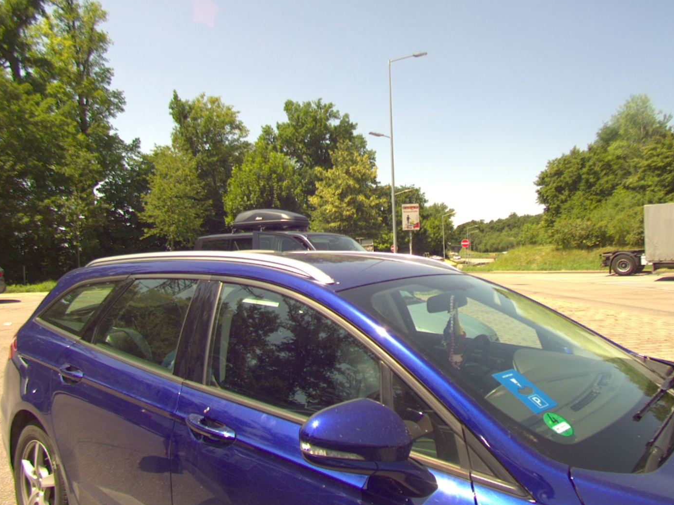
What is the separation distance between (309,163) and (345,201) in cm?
4800

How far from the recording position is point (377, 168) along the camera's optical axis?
24.5 m

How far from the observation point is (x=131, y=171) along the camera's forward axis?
39171 mm

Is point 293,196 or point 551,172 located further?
point 551,172

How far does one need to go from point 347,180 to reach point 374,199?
1.68 metres

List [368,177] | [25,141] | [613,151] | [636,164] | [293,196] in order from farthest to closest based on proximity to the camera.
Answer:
[613,151] → [636,164] → [293,196] → [25,141] → [368,177]

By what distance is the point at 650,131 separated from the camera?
42.8 metres

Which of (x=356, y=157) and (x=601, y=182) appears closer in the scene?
(x=356, y=157)

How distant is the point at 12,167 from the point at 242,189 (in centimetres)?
1442

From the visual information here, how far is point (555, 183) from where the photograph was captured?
1886 inches

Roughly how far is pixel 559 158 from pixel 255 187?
3345 cm

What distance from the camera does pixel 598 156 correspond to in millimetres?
49462

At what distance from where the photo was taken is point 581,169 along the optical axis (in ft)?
157

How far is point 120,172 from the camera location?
1517 inches

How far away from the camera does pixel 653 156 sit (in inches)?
1515

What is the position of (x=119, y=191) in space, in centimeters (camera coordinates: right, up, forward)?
(-1712, 467, 3745)

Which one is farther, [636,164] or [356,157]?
[636,164]

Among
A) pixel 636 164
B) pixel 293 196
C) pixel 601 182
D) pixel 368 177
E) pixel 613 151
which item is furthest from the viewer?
pixel 613 151

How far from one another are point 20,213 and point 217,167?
22.8 metres

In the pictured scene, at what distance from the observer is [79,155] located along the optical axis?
29269 mm

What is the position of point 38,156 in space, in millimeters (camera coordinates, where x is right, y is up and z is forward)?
(-16913, 5302, 26730)

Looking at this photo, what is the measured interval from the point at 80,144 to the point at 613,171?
48.1m

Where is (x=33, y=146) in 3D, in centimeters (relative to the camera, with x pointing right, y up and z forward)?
(-1680, 570, 2616)
